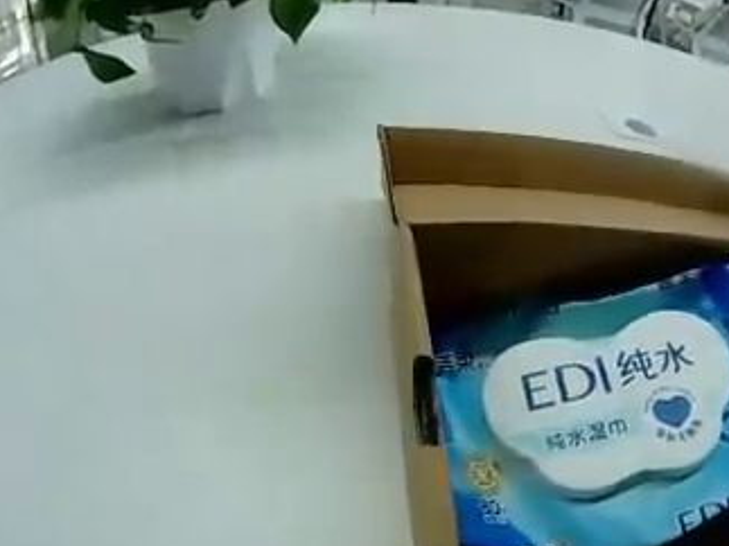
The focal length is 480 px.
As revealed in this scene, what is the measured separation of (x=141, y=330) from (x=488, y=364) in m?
0.203

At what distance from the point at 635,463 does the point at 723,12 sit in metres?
3.156

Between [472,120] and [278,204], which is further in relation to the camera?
[472,120]

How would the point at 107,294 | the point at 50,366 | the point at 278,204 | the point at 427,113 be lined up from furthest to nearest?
the point at 427,113
the point at 278,204
the point at 107,294
the point at 50,366

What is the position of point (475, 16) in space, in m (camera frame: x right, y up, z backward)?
(0.187, 0.506, -0.815)

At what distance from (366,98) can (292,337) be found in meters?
0.324

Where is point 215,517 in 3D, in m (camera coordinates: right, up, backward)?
(-0.071, -0.104, -0.185)

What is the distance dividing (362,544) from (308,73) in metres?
0.529

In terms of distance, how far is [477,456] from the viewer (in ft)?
0.560

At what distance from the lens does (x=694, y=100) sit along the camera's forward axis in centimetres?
59.1

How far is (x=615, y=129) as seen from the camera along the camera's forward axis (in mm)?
461

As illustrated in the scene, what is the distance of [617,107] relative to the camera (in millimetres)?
516

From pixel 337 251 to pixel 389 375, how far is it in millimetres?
100

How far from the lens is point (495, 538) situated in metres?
0.148

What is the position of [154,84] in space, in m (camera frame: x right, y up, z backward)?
(-0.297, 0.266, -0.579)

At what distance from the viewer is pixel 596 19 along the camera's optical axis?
2.114m

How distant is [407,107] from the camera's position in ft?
1.543

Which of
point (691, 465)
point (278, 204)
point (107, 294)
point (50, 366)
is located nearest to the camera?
point (691, 465)

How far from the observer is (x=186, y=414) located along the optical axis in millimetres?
224

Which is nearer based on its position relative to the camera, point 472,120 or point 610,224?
point 610,224

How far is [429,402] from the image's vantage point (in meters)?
0.125

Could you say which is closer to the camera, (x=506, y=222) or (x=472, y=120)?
(x=506, y=222)

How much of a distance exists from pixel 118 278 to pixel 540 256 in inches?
10.60
